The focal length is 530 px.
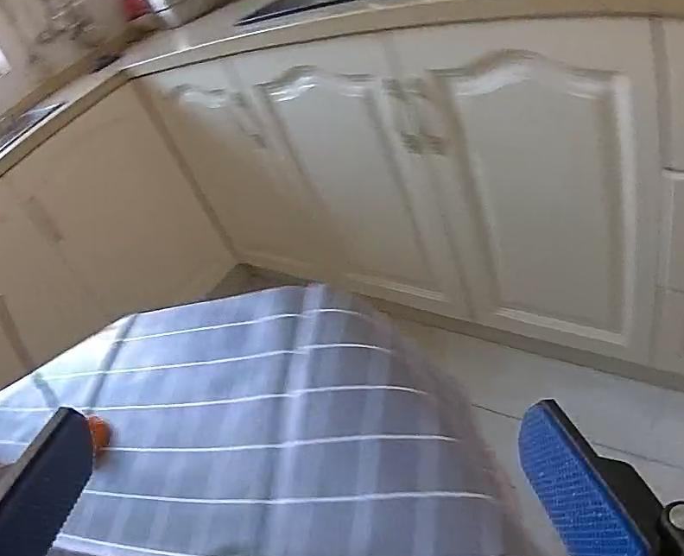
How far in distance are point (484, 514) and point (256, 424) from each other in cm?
15.9

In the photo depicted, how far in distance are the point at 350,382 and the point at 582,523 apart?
0.26m

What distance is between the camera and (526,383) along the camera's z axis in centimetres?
109.8

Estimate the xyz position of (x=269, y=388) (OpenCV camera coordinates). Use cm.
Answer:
(-5.0, 7.6, 36.0)

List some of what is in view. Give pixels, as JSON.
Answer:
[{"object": "orange scrap", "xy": [101, 432]}]

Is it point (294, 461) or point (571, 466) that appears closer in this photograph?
point (571, 466)

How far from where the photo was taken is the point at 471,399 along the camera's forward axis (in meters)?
1.12

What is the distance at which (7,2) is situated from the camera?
138.5cm

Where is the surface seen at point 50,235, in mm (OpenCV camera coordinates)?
(-723, -103, 1189)

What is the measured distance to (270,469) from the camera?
12.14 inches

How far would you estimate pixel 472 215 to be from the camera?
3.085 feet

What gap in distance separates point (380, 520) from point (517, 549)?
7.4cm

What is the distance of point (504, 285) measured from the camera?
3.359 feet

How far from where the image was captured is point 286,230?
1.38 m

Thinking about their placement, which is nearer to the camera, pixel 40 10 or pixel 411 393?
pixel 411 393

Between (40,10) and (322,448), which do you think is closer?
(322,448)

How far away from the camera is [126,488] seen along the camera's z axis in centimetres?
33.1

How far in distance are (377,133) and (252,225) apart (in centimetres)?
63.6
